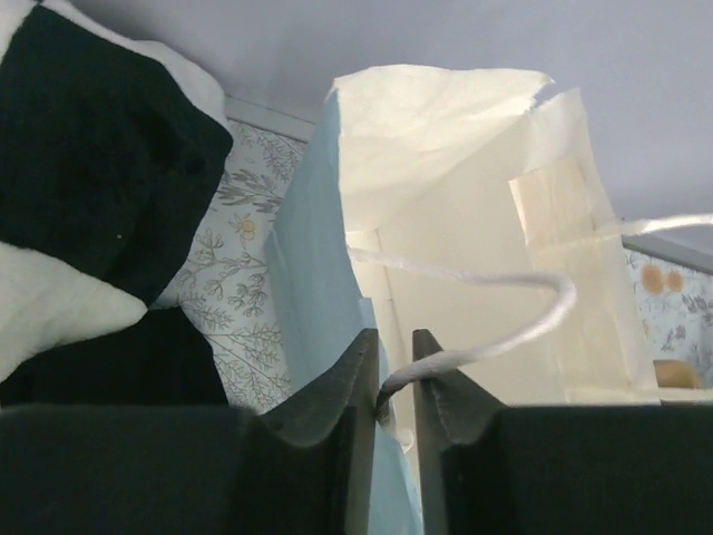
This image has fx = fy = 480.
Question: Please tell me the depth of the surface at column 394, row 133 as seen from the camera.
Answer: In camera coordinates, the surface at column 394, row 133 has a depth of 23.9cm.

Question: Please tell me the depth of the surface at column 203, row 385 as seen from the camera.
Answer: In camera coordinates, the surface at column 203, row 385 has a depth of 36.9cm.

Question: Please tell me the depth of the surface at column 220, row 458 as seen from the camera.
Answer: In camera coordinates, the surface at column 220, row 458 has a depth of 3.2cm.

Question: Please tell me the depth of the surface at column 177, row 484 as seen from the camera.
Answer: In camera coordinates, the surface at column 177, row 484 has a depth of 3.1cm.

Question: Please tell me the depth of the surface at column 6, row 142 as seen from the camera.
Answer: In camera coordinates, the surface at column 6, row 142 has a depth of 24.7cm.

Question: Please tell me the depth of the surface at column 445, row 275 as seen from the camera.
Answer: In camera coordinates, the surface at column 445, row 275 has a depth of 32.6cm.

